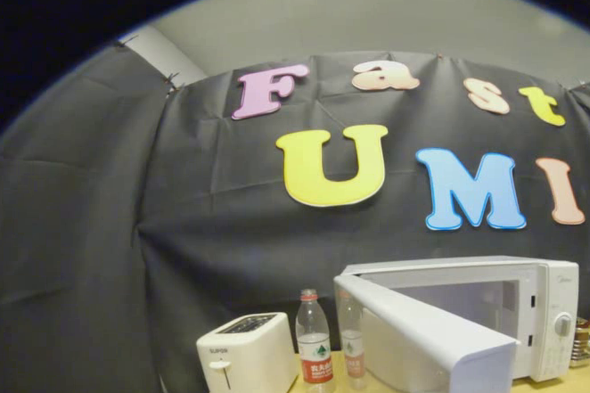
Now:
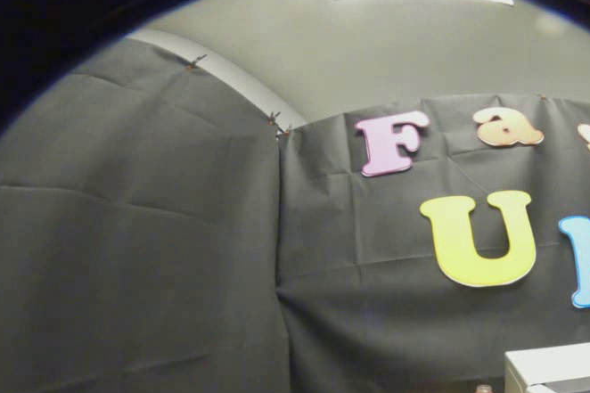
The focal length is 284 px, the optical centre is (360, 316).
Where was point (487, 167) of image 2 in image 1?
[351, 107]
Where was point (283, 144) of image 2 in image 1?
[171, 99]
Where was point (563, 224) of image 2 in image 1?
[421, 154]
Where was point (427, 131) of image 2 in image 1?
[304, 80]
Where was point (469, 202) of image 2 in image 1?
[324, 135]
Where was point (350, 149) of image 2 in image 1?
[227, 98]
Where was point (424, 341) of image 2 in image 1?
[268, 264]
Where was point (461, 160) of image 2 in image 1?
[327, 102]
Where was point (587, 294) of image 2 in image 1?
[443, 217]
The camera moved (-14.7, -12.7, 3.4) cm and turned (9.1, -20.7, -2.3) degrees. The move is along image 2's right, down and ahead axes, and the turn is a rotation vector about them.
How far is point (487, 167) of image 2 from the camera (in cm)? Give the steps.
Same point in image 1: (351, 107)
Lens distortion: too large to triangulate
Depth by eye ≈ 77.1 cm
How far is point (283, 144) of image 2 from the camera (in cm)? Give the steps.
Same point in image 1: (171, 99)
Lens distortion: too large to triangulate
Depth by eye ≈ 104.2 cm
